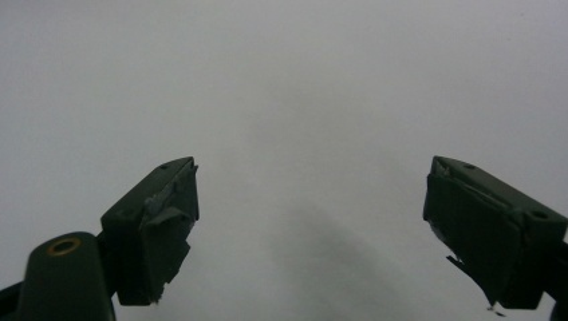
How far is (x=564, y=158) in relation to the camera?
169 mm

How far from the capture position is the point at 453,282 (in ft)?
0.43

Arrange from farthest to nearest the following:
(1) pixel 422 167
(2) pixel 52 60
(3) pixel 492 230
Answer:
(2) pixel 52 60, (1) pixel 422 167, (3) pixel 492 230

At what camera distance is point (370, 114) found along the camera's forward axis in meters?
0.18

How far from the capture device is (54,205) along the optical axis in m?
0.14

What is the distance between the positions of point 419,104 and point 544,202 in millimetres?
83

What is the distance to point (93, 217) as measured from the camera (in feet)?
0.45

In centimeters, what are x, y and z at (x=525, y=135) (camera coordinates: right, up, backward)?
(14.7, 1.5, -17.5)

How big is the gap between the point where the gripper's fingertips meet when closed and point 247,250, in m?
0.05

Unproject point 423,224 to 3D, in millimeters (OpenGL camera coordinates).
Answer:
(70, -32, -144)

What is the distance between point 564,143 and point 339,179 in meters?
0.14

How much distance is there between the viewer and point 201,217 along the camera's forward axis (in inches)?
5.48

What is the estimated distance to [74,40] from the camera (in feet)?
0.64

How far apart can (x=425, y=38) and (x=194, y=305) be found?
22.7cm

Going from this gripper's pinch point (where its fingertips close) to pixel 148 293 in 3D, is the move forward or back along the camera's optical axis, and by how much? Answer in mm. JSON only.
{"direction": "back", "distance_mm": 45}

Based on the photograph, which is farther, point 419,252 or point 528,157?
point 528,157

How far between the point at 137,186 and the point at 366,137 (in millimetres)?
127

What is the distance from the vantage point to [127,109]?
169 millimetres

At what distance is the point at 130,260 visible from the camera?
0.07 m

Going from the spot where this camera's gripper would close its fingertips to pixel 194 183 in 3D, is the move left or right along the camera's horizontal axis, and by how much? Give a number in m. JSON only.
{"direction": "left", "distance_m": 0.038}

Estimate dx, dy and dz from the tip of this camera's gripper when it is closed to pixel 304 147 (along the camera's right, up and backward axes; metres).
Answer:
(0.003, 0.013, -0.049)

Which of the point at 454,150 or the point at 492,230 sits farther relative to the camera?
the point at 454,150

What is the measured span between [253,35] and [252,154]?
98 millimetres

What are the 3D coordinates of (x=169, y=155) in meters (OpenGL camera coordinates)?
(-0.061, 0.002, -0.155)

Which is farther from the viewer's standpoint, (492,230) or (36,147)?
(36,147)

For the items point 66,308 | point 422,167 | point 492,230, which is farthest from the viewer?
point 422,167

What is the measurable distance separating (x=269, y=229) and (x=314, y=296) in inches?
1.38
